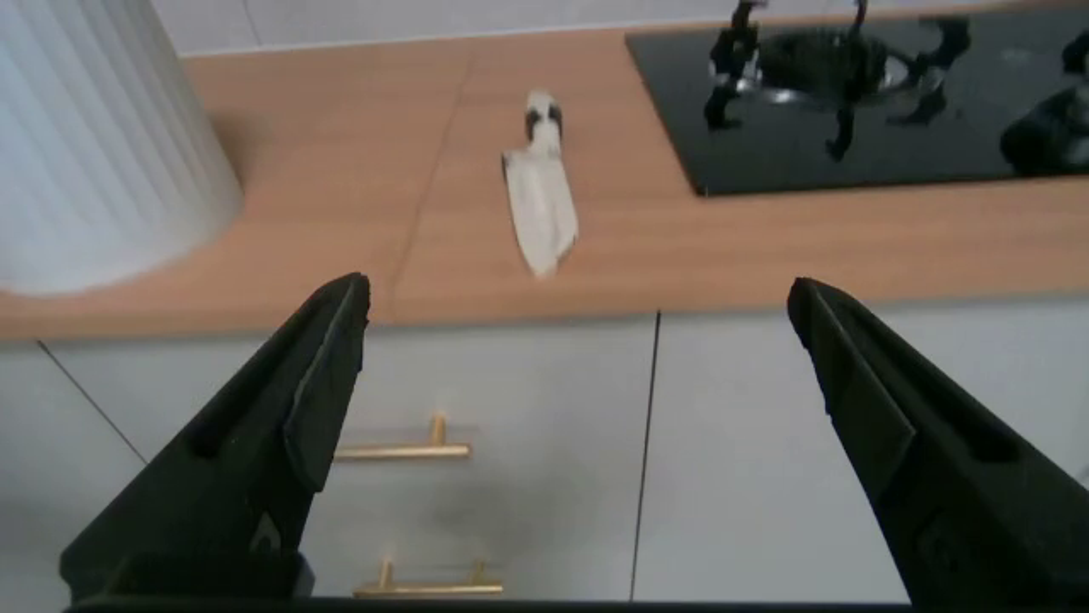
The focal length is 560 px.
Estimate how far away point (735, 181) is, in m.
0.393
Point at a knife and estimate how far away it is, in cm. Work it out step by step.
Location: (540, 184)
Endpoints: (507, 188), (568, 179)
Apparent size = √((568 − 507)² + (188 − 179)²) = 62 px
Real size ≈ 4.2 cm
Distance from the camera = focal length × real size ÷ apparent size = 560 × 4.2 ÷ 62 = 37.9 cm
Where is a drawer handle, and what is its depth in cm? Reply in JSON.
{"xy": [400, 452], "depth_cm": 42.4}
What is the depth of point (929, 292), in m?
0.323
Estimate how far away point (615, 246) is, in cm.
35.0
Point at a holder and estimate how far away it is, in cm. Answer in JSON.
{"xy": [94, 145], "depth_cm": 31.2}
